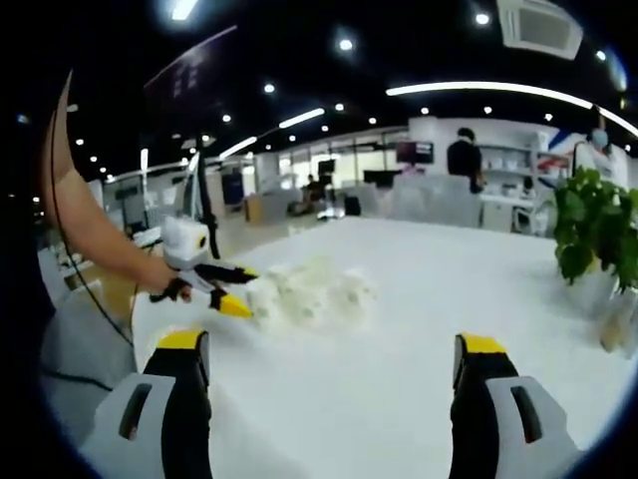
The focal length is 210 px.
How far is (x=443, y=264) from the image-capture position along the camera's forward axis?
53.2 centimetres

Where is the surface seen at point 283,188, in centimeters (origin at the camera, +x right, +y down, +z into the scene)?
(-129.3, -153.3, 572.5)

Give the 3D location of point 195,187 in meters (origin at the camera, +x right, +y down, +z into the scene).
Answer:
(-0.445, -0.185, 0.586)

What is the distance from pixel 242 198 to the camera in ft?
18.16

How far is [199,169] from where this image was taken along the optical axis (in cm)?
67.7

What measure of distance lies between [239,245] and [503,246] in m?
4.20

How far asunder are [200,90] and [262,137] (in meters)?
5.46

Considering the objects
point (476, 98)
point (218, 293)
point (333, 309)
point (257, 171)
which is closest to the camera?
point (218, 293)

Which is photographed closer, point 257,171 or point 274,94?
point 274,94

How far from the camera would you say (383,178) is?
16.757ft

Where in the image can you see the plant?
(599,229)

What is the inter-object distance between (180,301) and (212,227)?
425 mm

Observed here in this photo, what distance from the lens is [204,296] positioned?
1.502 feet

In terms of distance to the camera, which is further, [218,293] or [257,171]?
[257,171]

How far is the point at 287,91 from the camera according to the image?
302.5 centimetres

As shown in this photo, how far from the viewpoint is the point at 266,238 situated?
14.294 ft

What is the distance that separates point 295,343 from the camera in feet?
1.00

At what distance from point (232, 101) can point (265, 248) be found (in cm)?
370.1
